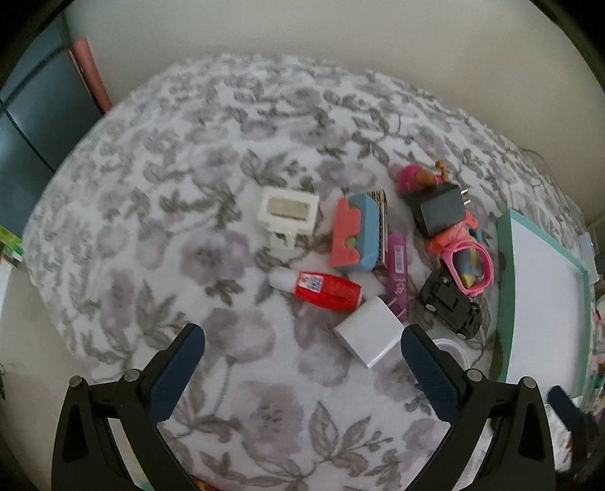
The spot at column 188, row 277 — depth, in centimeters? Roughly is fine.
Depth: 20 centimeters.
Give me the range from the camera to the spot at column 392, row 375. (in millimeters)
It's about 169 millimeters away.
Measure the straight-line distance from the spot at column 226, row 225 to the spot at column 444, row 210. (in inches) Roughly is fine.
I get 8 inches.
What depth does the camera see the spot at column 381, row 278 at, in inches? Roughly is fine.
8 inches.
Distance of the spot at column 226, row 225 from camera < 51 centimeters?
yes
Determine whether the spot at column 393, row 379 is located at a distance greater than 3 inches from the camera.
yes
